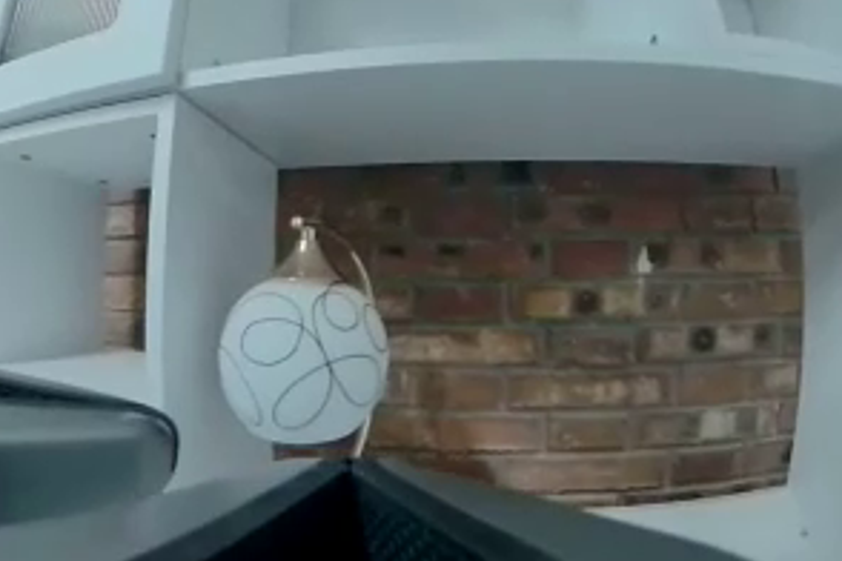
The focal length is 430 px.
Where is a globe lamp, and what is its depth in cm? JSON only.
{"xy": [302, 362], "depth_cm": 27.1}
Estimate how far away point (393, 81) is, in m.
0.303
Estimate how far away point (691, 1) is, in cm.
25.0
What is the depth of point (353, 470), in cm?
10.4
